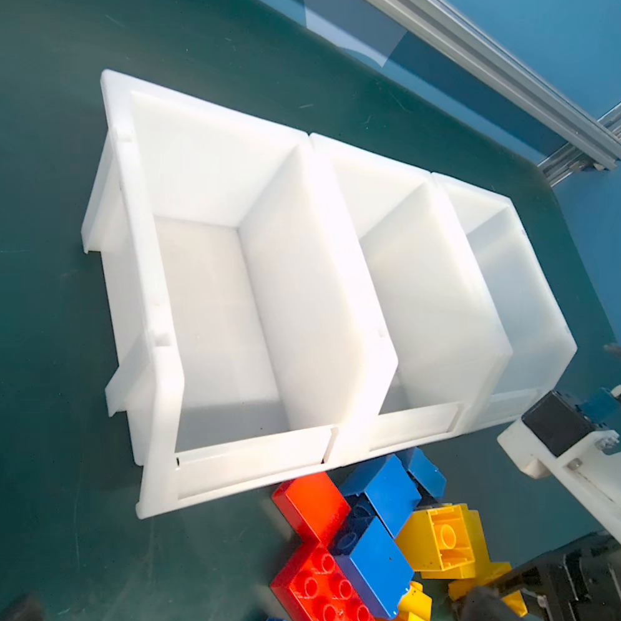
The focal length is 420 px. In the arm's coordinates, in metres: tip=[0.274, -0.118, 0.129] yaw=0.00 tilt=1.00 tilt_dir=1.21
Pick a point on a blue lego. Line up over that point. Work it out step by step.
Blue lego: at (369, 558)
Spot straight below the gripper: (116, 588)
Error right in the image ≈ 0.126 m
Error up in the image ≈ 0.011 m
Image right, in the arm's axes = (cos(yaw), sin(yaw)) = (cos(0.00), sin(0.00)) = (1.000, 0.000)
Image up, in the arm's axes = (-sin(yaw), cos(yaw)) = (0.000, 1.000)
Move = error right × image right + error up × image up = 0.126 × (1.000, 0.000) + 0.011 × (0.000, 1.000) = (0.126, 0.011) m
Goal = tip + move = (0.274, -0.118) + (0.126, 0.011) = (0.400, -0.107) m
Distance to move = √(0.126² + 0.011²) = 0.126 m
Already lined up (within 0.02 m)? 0.126 ≥ 0.02, so no
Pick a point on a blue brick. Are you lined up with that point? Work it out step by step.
Blue brick: at (378, 485)
Spot straight below the gripper: (116, 588)
Error right in the image ≈ 0.139 m
Error up in the image ≈ 0.047 m
Image right, in the arm's axes = (cos(yaw), sin(yaw)) = (cos(0.00), sin(0.00)) = (1.000, 0.000)
Image up, in the arm's axes = (-sin(yaw), cos(yaw)) = (0.000, 1.000)
Move = error right × image right + error up × image up = 0.139 × (1.000, 0.000) + 0.047 × (0.000, 1.000) = (0.139, 0.047) m
Goal = tip + move = (0.274, -0.118) + (0.139, 0.047) = (0.413, -0.071) m
Distance to move = √(0.139² + 0.047²) = 0.147 m
Lined up (within 0.02 m)? 0.147 ≥ 0.02, so no
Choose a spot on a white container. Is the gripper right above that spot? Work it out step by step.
White container: at (436, 303)
Spot straight below the gripper: (116, 588)
Error right in the image ≈ 0.194 m
Error up in the image ≈ 0.168 m
Image right, in the arm's axes = (cos(yaw), sin(yaw)) = (cos(0.00), sin(0.00)) = (1.000, 0.000)
Image up, in the arm's axes = (-sin(yaw), cos(yaw)) = (0.000, 1.000)
Move = error right × image right + error up × image up = 0.194 × (1.000, 0.000) + 0.168 × (0.000, 1.000) = (0.194, 0.168) m
Goal = tip + move = (0.274, -0.118) + (0.194, 0.168) = (0.468, 0.050) m
Distance to move = √(0.194² + 0.168²) = 0.257 m
Lined up (within 0.02 m)? 0.257 ≥ 0.02, so no
